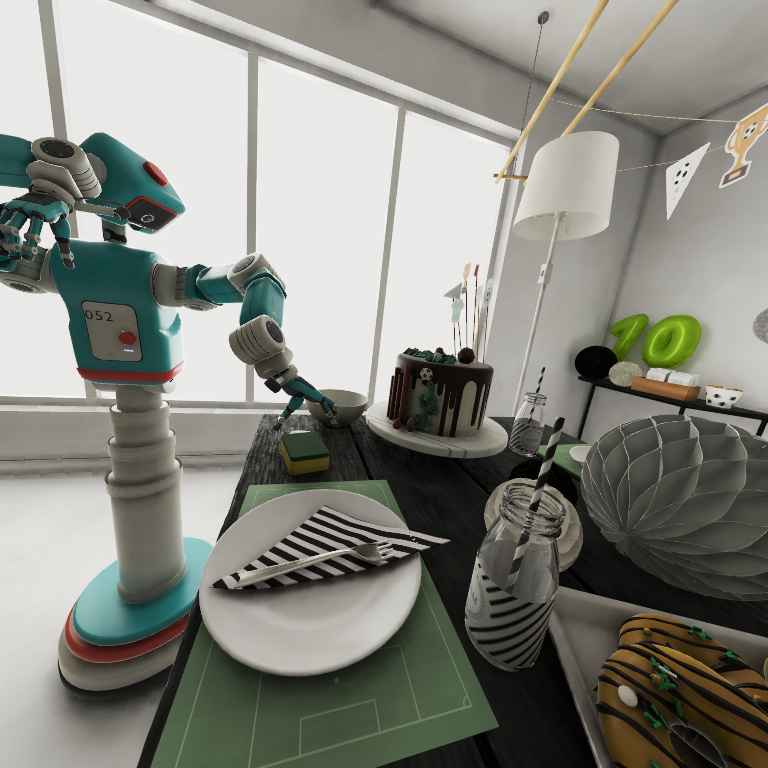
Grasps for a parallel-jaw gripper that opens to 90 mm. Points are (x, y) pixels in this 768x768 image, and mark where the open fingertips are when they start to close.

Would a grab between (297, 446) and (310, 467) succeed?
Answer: No

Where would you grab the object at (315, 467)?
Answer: [[281, 473], [335, 464]]

